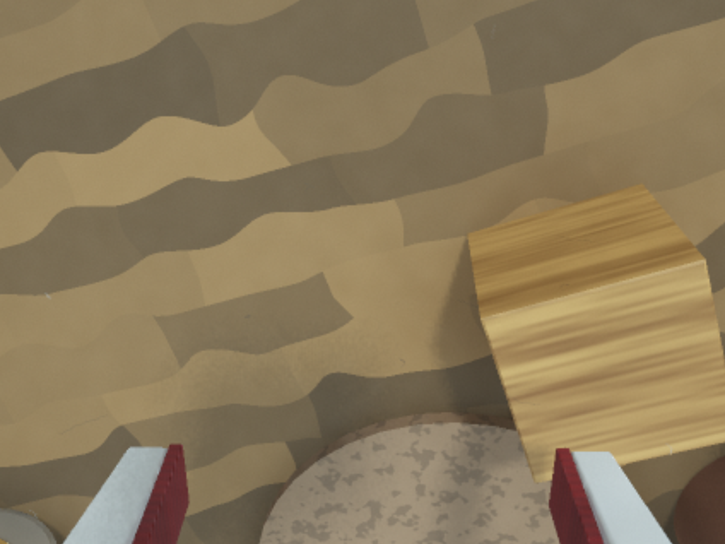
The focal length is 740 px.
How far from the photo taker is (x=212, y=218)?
0.159 metres

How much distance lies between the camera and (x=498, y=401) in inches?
6.87

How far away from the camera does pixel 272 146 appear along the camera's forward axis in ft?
0.494

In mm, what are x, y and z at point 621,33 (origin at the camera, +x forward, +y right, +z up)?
(136, 49, 45)

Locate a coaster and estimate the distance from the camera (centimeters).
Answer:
(418, 539), 19.0 centimeters

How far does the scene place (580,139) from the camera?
0.478 ft

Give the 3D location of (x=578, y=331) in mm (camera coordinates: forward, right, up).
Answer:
(123, 36, -10)

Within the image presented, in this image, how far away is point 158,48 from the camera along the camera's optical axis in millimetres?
143

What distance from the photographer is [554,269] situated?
130 mm

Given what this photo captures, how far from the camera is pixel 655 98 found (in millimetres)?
141

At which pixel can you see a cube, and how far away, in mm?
(602, 331), 123 mm

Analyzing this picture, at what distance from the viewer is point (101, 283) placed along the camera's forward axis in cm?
16.8
